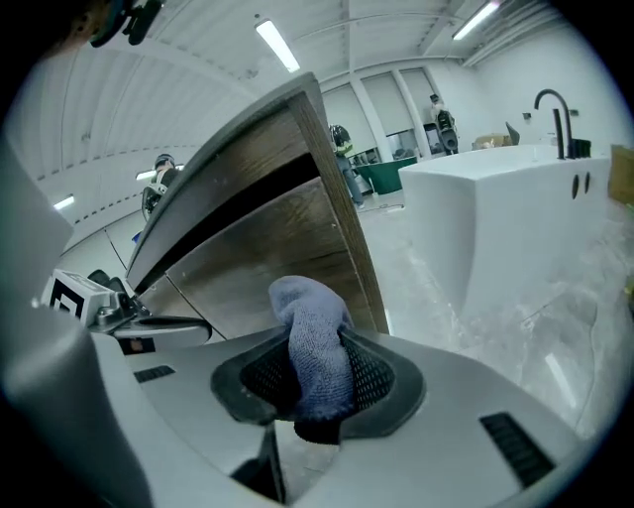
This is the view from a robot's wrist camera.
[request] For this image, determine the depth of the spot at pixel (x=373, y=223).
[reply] 170.6 cm
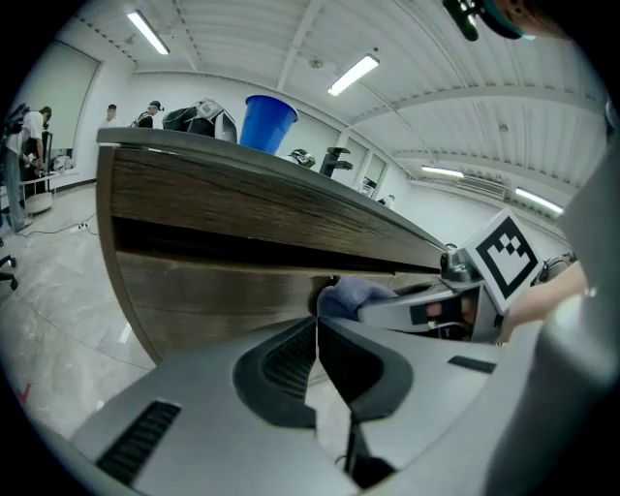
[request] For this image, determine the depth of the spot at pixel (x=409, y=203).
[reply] 440.1 cm
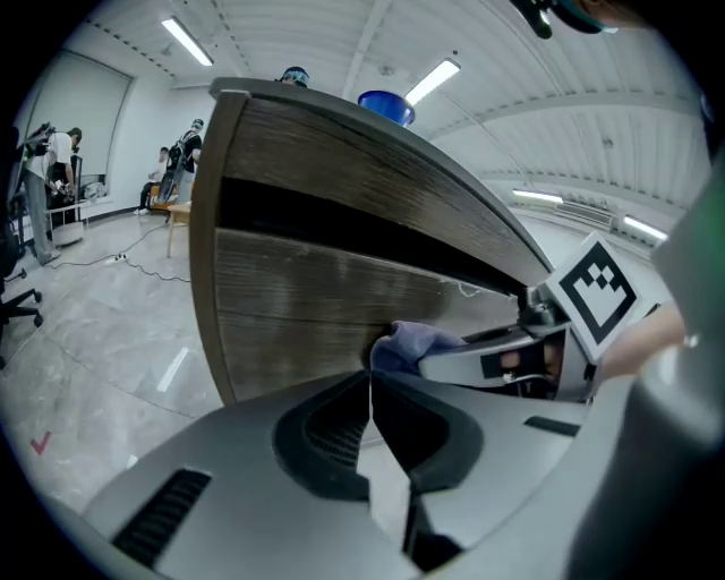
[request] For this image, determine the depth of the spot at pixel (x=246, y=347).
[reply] 12.5 cm
